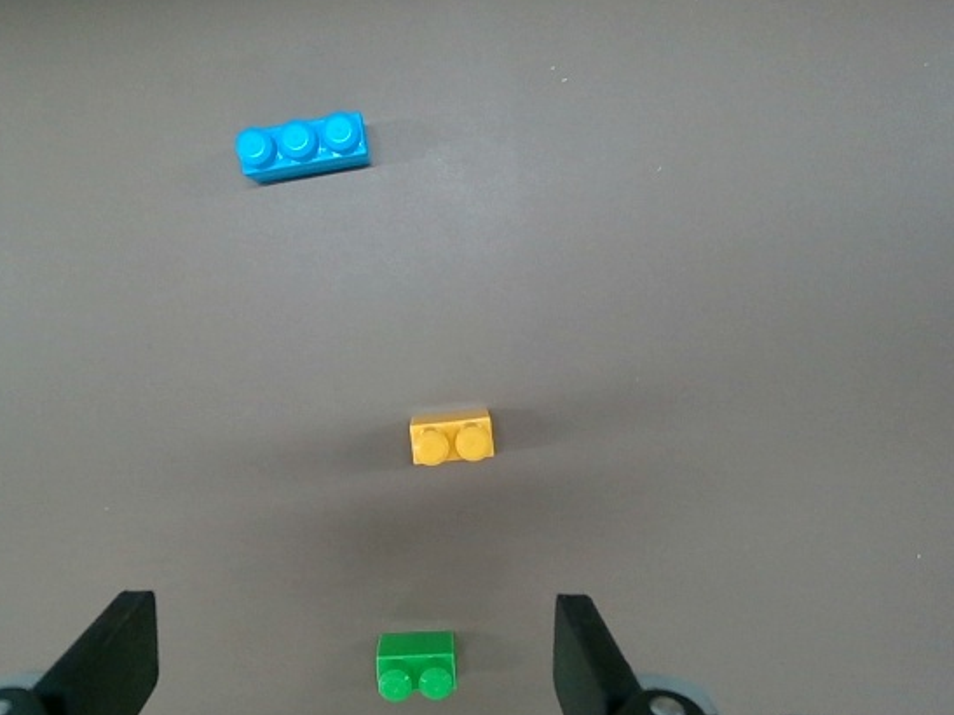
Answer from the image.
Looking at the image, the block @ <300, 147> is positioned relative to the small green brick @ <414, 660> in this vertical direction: up.
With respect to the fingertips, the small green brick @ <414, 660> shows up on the right side of the frame.
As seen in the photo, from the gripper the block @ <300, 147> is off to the left.
